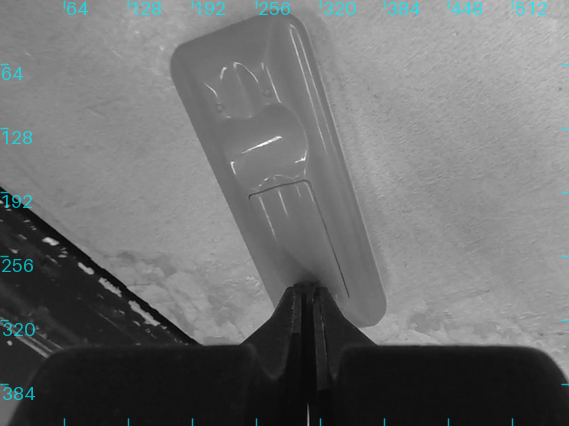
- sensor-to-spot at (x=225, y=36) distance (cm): 12.6
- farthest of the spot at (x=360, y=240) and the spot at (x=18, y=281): spot at (x=18, y=281)
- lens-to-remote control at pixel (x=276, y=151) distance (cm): 13.5
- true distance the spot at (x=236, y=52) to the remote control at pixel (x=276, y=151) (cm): 3.4
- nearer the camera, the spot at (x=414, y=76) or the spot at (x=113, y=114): spot at (x=414, y=76)
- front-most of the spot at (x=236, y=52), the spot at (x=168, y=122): spot at (x=236, y=52)
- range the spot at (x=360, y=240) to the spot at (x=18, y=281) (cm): 17.6
